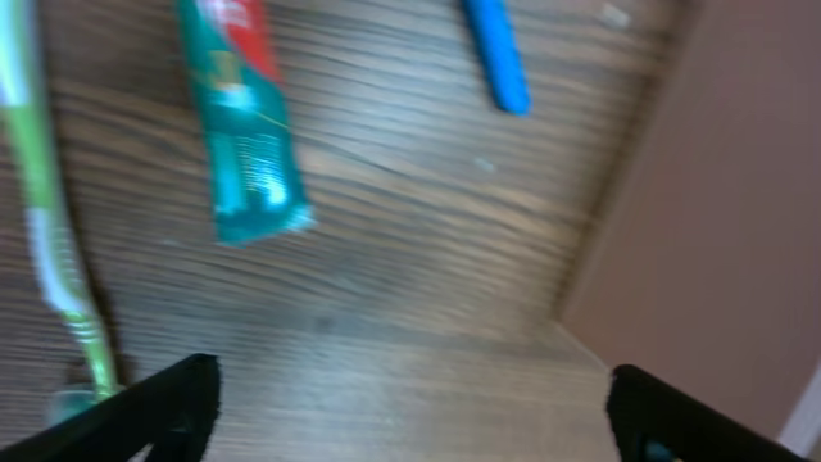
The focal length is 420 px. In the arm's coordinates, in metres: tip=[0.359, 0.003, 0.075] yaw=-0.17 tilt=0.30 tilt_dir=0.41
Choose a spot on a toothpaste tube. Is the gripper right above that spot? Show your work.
Toothpaste tube: pixel (261, 199)
Going straight down, the gripper lands at: (358, 254)
Gap right in the picture ≈ -0.036 m
Gap up in the picture ≈ 0.027 m
Picture right, in the arm's axes = (cos(yaw), sin(yaw)) = (cos(-0.17), sin(-0.17)) = (0.986, -0.169)
Picture up, in the arm's axes = (-sin(yaw), cos(yaw)) = (0.169, 0.986)
Move = gap right × picture right + gap up × picture up = -0.036 × (0.986, -0.169) + 0.027 × (0.169, 0.986) = (-0.031, 0.033) m
Target = tip + move = (0.359, 0.003) + (-0.031, 0.033) = (0.328, 0.036) m
Length of the move = √((-0.031)² + 0.033²) = 0.045 m
Lined up (within 0.02 m)? 0.045 ≥ 0.02, so no
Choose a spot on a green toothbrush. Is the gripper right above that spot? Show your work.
Green toothbrush: pixel (60, 270)
Going straight down, the gripper lands at: (358, 254)
Gap right in the picture ≈ -0.104 m
Gap up in the picture ≈ 0.005 m, after correcting for the viewing angle (in raw pixels, the point is below the landing spot)
Picture right, in the arm's axes = (cos(yaw), sin(yaw)) = (cos(-0.17), sin(-0.17)) = (0.986, -0.169)
Picture up, in the arm's axes = (-sin(yaw), cos(yaw)) = (0.169, 0.986)
Move = gap right × picture right + gap up × picture up = -0.104 × (0.986, -0.169) + 0.005 × (0.169, 0.986) = (-0.102, 0.023) m
Target = tip + move = (0.359, 0.003) + (-0.102, 0.023) = (0.257, 0.026) m
Length of the move = √((-0.102)² + 0.023²) = 0.105 m
Lined up (within 0.02 m)? 0.105 ≥ 0.02, so no
